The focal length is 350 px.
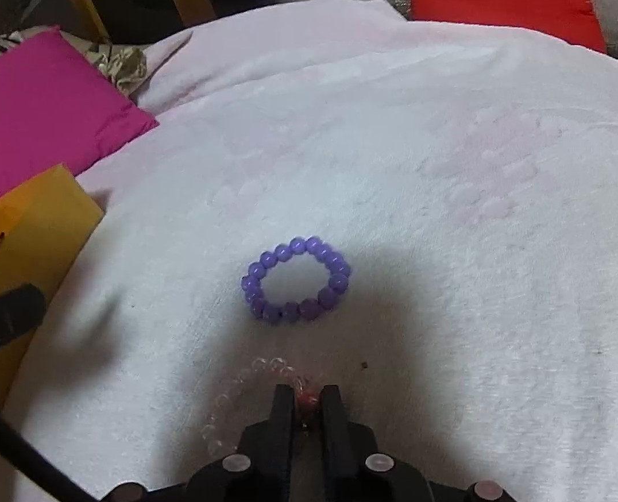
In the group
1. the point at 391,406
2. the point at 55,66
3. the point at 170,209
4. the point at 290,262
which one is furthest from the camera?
the point at 55,66

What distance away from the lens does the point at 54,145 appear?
1.218 ft

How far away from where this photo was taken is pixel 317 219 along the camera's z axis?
7.57 inches

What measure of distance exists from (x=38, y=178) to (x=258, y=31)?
38.4 cm

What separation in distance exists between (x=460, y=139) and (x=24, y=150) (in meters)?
0.502

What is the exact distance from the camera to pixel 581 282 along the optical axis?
12.3cm

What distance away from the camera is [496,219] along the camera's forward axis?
16.0 centimetres

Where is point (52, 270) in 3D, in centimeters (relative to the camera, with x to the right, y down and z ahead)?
(-19.4, 0.8, 21.7)

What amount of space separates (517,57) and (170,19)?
0.797m

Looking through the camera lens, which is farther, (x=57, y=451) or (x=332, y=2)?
(x=332, y=2)

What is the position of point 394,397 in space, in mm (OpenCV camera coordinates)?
(31, 51, 115)

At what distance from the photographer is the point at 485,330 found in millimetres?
123

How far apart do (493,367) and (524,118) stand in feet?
0.670

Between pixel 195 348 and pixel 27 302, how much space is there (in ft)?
0.264

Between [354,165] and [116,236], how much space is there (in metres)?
0.179

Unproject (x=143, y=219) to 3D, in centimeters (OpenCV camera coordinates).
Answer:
(-12.3, -2.7, 24.4)

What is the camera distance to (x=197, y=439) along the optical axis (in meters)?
0.122

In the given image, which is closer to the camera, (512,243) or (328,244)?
(512,243)

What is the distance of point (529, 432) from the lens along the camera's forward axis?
91 mm

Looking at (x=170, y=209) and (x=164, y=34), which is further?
(x=164, y=34)

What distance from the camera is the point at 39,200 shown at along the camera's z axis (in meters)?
0.205

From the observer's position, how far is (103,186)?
0.322m

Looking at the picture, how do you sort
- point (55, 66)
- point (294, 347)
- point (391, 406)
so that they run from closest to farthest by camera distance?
point (391, 406) → point (294, 347) → point (55, 66)
